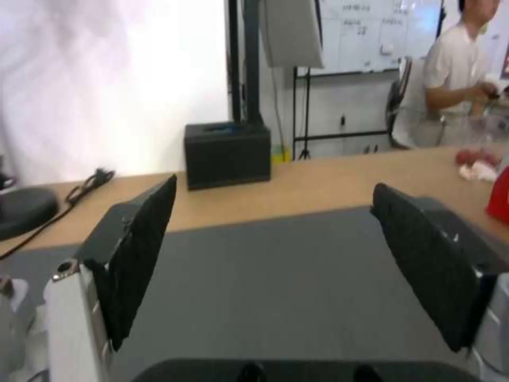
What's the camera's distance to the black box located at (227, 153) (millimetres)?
Roughly 583 millimetres
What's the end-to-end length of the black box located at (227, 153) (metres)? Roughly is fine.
Roughly 0.19 metres
